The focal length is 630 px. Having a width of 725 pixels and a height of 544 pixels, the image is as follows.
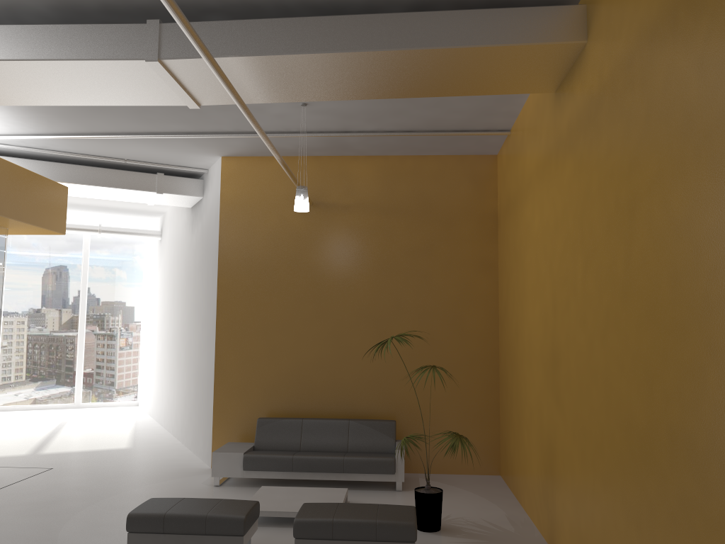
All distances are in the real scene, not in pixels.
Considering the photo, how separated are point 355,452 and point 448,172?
4.11 metres

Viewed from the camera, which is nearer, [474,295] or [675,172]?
[675,172]

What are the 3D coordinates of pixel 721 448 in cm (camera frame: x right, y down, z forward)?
(153, 75, 268)

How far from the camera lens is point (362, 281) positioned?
354 inches

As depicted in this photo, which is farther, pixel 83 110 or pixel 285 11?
pixel 83 110

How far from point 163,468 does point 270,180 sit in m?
4.36

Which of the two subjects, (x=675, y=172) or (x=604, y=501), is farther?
(x=604, y=501)

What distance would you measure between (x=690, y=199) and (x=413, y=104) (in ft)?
14.8

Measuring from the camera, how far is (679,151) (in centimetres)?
310

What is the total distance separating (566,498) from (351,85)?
390 cm

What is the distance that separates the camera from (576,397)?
16.1ft

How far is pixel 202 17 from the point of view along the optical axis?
5171 mm

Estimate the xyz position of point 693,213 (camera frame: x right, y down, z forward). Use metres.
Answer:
(1.55, -0.27, 2.95)

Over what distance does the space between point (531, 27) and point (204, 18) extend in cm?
263

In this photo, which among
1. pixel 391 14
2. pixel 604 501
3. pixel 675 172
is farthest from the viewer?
pixel 391 14

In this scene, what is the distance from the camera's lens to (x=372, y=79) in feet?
17.3

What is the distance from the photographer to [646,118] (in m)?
3.53

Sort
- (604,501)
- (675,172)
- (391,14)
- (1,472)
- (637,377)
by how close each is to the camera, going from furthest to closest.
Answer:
(1,472)
(391,14)
(604,501)
(637,377)
(675,172)

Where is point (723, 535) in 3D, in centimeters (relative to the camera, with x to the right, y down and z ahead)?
(153, 111, 265)

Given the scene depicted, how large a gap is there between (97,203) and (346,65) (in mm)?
9490

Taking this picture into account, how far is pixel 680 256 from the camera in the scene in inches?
121

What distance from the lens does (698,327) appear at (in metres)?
2.89

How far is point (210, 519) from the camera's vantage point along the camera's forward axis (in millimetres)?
5180
